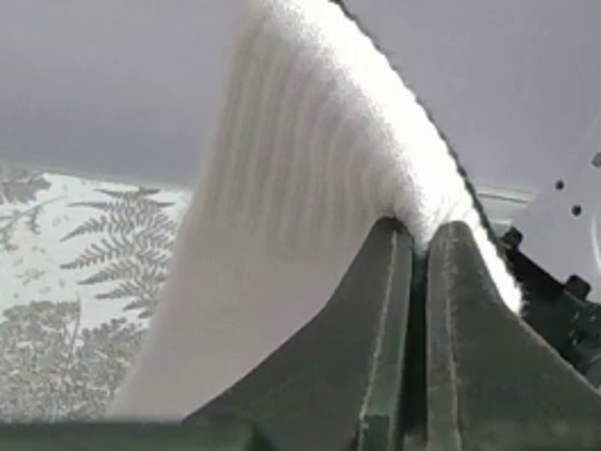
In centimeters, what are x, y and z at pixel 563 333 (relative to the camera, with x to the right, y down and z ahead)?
(14.0, 5.7, 51.5)

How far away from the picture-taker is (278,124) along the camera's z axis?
0.494 feet

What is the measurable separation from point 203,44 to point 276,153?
676mm

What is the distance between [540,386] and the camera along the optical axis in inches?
3.28

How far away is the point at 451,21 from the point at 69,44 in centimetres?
31.1

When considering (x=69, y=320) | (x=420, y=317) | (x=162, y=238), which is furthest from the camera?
(x=162, y=238)

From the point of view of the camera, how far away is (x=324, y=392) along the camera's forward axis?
0.274ft

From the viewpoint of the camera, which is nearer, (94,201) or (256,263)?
(256,263)

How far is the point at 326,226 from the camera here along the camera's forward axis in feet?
0.491

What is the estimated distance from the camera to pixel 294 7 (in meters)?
0.146

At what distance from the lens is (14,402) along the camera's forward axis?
60.0 centimetres

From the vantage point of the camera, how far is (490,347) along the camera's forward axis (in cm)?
9.2

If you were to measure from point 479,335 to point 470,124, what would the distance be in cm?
77.6

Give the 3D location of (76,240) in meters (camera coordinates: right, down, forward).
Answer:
(-0.155, 0.008, 0.726)

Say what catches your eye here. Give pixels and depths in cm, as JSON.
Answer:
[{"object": "sock", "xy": [310, 146], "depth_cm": 14.8}]

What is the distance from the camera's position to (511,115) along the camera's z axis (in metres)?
0.849

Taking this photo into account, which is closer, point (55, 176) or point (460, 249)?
point (460, 249)

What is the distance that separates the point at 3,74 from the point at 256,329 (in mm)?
710
